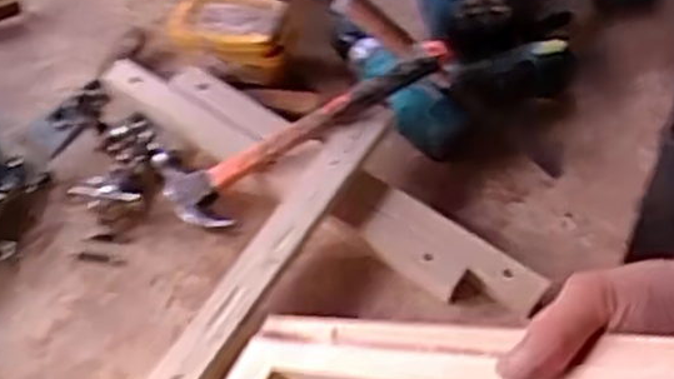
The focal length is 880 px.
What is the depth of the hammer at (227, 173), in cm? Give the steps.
Edge pixels: (169, 202), (451, 59)
Physical span parallel to the image plane ≈ 26.9 cm
Apparent span = sqrt((451 - 169)^2 + (202 - 59)^2) = 316 px
Depth = focal length * physical span / apparent span = 880 * 26.9 / 316 = 74.9 cm
